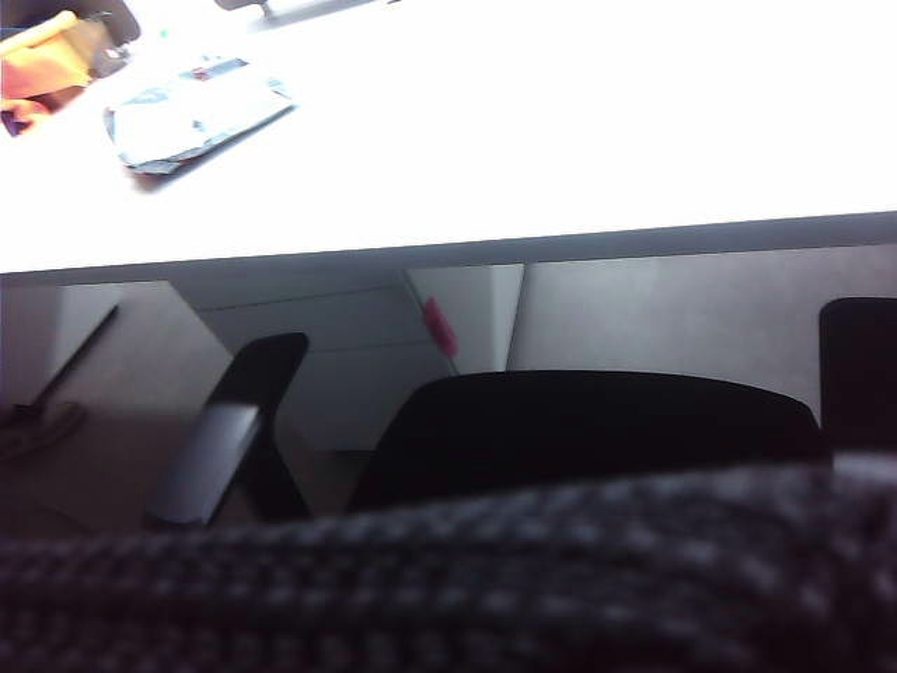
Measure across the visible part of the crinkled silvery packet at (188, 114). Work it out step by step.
True size ≈ 21.2 cm
Endpoints: (117, 150), (266, 76)
Size in the image = √((266 - 117)² + (150 - 76)²) = 166 px
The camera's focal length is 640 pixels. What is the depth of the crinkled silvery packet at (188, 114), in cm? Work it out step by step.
Distance = focal length × true size / size in the image = 640 × 21.2 / 166 = 81.7 cm
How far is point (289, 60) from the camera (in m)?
0.968
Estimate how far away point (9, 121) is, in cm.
125.4
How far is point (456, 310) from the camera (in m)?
1.122
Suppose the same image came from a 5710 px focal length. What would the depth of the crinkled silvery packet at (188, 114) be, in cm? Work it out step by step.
Distance = focal length × true size / size in the image = 5710 × 21.2 / 166 = 729.2 cm
